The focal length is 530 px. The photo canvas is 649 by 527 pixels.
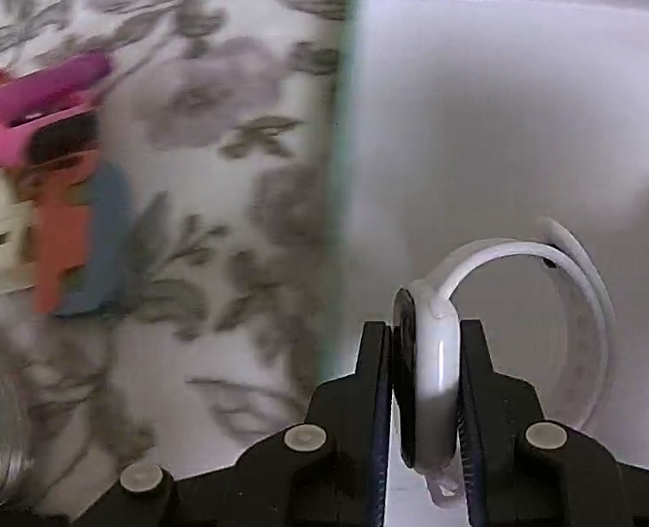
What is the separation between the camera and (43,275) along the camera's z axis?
0.197m

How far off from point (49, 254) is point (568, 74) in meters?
0.237

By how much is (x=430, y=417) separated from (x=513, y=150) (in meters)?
0.139

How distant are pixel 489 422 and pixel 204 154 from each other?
0.579ft

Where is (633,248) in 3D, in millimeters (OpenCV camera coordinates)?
(120, -4, 181)

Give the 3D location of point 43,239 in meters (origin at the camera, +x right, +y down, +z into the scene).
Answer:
(-0.120, -0.007, 0.201)

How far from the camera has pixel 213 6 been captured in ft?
0.805

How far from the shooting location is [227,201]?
0.215 metres

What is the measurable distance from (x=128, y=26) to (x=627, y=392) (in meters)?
0.292

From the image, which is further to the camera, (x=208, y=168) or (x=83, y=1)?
(x=83, y=1)

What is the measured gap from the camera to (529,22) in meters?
0.215

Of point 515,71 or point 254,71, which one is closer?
point 515,71

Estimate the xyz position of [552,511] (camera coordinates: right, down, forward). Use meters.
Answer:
(0.031, 0.037, 0.066)

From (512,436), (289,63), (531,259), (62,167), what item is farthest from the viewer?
(289,63)

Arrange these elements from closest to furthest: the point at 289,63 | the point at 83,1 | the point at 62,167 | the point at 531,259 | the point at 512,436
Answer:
the point at 512,436 → the point at 531,259 → the point at 62,167 → the point at 289,63 → the point at 83,1

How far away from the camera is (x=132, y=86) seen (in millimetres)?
239

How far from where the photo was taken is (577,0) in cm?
21.1

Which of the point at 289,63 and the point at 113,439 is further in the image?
the point at 289,63

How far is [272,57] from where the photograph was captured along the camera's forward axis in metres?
0.231

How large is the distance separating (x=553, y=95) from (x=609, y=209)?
2.23 inches

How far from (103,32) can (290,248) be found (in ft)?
0.551

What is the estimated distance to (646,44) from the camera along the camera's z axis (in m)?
0.204

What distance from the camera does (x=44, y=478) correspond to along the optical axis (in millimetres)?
195
